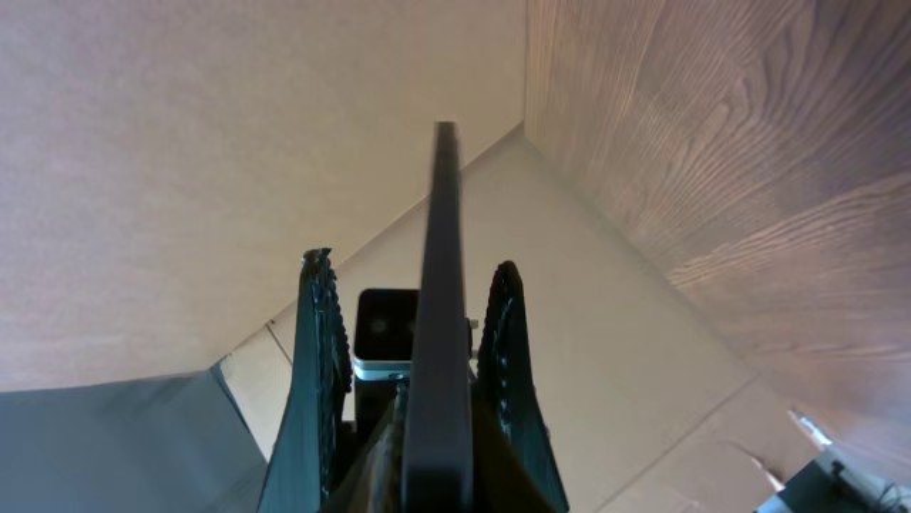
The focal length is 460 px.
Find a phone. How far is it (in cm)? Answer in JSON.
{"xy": [387, 305], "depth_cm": 23.8}
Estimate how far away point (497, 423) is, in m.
0.081
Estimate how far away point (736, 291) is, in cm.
61.7
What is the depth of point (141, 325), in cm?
58.8
